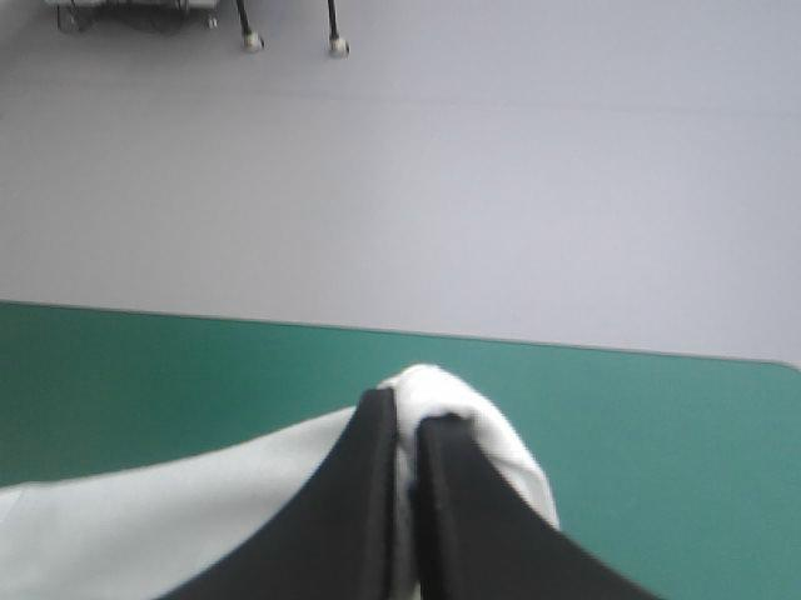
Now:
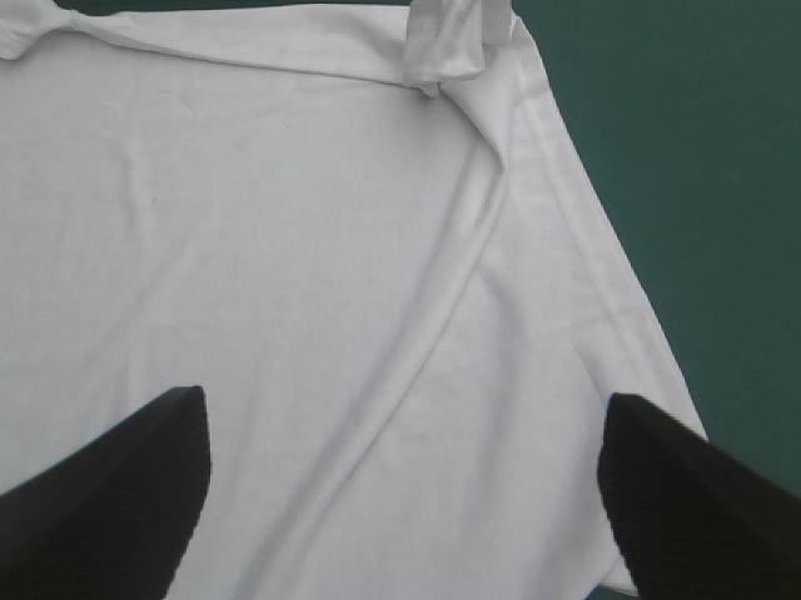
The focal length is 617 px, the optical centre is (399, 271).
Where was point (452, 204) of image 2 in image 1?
out of view
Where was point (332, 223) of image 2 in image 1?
out of view
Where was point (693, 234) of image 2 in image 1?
out of view
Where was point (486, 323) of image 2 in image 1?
out of view
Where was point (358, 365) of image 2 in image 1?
out of view
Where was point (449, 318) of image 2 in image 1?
out of view
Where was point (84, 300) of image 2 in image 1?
out of view
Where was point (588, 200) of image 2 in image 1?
out of view
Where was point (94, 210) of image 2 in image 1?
out of view
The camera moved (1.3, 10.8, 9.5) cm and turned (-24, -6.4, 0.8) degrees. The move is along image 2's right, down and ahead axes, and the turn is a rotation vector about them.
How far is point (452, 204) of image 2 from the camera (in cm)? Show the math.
Match in image 1: out of view, so can't triangulate
Depth ≈ 41.6 cm
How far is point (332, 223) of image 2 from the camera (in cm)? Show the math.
Match in image 1: out of view, so can't triangulate
Depth ≈ 42.2 cm
